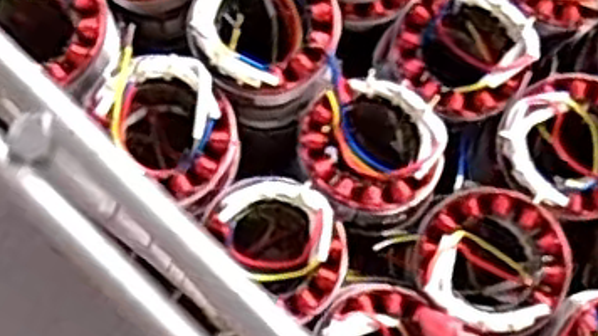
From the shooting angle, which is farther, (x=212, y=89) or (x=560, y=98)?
(x=560, y=98)

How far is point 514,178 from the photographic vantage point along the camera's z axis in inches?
23.51

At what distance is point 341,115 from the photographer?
23.48 inches

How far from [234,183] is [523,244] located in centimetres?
18.8

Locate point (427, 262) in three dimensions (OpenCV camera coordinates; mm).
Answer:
(76, 56, 584)

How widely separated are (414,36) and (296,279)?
17.2cm

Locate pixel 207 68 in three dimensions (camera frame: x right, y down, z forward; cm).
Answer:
(-5.3, -5.7, 54.0)

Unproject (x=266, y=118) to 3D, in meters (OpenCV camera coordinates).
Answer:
(-0.021, -0.032, 0.614)

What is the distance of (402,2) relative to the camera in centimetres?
61.7

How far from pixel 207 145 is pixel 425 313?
0.159 m

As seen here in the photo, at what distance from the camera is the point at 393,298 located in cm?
56.8

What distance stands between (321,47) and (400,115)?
0.254 ft

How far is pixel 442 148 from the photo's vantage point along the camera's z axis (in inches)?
22.82

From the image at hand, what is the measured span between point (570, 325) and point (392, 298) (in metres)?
0.100

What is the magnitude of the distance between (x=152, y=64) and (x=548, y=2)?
0.863 feet

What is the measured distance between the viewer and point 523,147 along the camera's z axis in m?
0.593

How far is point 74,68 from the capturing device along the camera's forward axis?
53.2 centimetres

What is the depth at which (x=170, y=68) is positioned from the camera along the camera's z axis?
1.748ft

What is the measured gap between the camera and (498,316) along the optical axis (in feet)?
1.868
